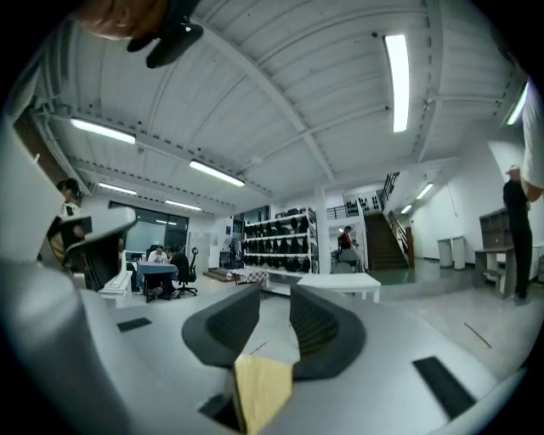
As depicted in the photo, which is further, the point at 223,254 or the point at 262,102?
the point at 223,254

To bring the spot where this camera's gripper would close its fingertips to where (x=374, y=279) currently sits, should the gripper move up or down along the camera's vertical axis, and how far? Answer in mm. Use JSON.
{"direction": "down", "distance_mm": 560}

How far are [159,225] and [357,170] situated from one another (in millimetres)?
7078

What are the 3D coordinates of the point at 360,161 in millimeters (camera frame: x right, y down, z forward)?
(1928, -1311, 2403)

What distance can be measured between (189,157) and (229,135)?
95.8 cm

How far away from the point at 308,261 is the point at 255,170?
7.651ft

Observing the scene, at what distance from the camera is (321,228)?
9.578 ft

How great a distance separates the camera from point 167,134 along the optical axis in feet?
5.13

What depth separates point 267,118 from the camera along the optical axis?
158.9 centimetres

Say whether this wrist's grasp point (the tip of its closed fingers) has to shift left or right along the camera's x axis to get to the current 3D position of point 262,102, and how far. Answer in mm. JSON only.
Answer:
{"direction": "left", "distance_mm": 156}

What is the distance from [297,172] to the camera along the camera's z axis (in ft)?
9.72

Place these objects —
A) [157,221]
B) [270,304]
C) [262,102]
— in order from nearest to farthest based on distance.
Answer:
[262,102]
[270,304]
[157,221]

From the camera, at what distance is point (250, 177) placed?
315.2 cm

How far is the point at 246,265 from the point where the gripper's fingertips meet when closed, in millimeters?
3812

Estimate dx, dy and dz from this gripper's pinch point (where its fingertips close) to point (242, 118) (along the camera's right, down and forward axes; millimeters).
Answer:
(-461, -1550, 1455)

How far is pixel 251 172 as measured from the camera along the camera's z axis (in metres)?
2.94

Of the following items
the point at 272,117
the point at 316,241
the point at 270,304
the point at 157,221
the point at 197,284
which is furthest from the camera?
the point at 157,221

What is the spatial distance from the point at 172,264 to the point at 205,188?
2337mm

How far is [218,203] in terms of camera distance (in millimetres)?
4565

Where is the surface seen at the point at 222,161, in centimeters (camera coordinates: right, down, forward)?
(-111.1, -126.4, 247.0)

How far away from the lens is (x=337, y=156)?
2.35 metres

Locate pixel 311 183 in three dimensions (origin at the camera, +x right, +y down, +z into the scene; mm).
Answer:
(973, -982, 3227)

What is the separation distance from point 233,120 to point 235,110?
16.8cm

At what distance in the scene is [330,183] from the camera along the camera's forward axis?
295.5 centimetres

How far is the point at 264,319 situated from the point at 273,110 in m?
3.20

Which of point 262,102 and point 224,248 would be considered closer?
point 262,102

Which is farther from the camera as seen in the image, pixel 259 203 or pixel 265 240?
pixel 259 203
